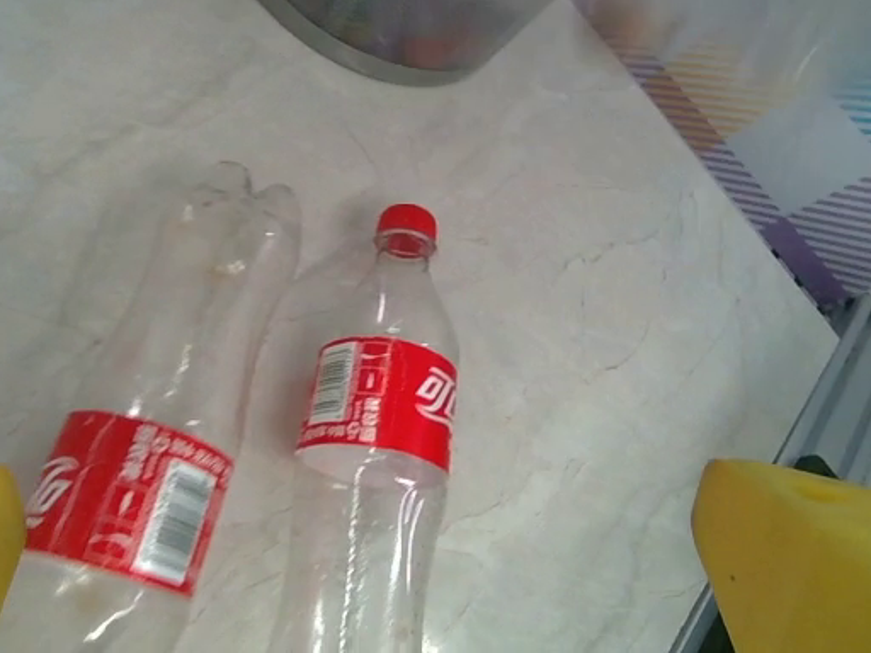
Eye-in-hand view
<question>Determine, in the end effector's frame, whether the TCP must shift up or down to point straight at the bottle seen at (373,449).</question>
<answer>down</answer>
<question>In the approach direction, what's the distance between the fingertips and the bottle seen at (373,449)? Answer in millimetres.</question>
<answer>122 millimetres</answer>
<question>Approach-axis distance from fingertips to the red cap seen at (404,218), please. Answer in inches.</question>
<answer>9.1 inches</answer>
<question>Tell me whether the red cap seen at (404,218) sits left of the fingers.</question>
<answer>no</answer>
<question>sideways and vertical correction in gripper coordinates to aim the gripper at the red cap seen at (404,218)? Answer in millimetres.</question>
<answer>26 millimetres right and 58 millimetres down</answer>
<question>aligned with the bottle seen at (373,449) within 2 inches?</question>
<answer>no</answer>
